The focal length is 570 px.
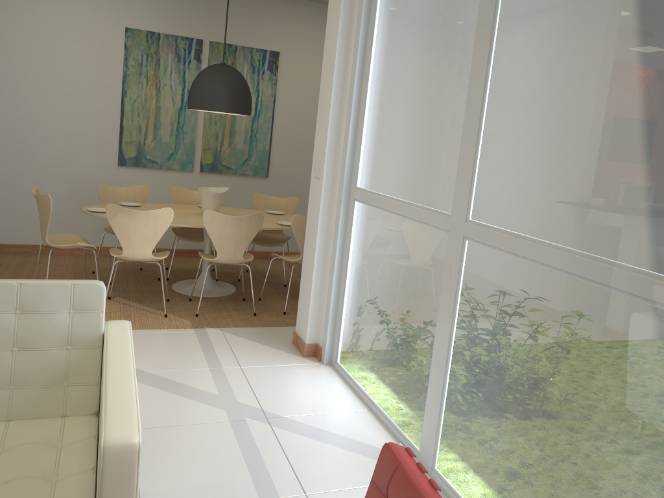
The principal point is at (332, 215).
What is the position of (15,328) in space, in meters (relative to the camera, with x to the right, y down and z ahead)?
(-1.16, 0.42, 2.11)

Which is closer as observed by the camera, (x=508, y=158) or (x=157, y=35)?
(x=508, y=158)

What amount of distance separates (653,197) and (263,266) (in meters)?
5.43

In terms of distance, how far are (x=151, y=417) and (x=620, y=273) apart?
2.43 m

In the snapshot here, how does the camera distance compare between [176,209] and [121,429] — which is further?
[176,209]

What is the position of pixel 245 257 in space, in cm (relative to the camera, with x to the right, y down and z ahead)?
(-77, 38, 509)

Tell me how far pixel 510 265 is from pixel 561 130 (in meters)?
0.58

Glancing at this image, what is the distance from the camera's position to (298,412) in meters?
3.30

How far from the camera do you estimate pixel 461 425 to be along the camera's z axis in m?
2.60

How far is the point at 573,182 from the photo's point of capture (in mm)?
2044

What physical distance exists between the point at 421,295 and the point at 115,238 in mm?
4612

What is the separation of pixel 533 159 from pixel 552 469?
1147 millimetres

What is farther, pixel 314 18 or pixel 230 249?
pixel 314 18

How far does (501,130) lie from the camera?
243 centimetres

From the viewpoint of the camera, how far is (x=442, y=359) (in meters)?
2.74

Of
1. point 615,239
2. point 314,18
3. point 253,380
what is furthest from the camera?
point 314,18

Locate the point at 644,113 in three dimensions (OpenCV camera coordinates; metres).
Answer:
(0.97, -0.32, 1.78)

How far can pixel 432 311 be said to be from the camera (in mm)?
2872

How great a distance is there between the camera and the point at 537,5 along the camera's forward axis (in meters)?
2.26

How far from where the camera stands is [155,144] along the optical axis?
651 cm

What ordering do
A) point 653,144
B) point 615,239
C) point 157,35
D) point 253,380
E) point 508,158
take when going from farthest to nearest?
point 157,35, point 253,380, point 508,158, point 615,239, point 653,144

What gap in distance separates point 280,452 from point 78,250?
444 centimetres

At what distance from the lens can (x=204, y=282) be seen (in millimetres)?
4786
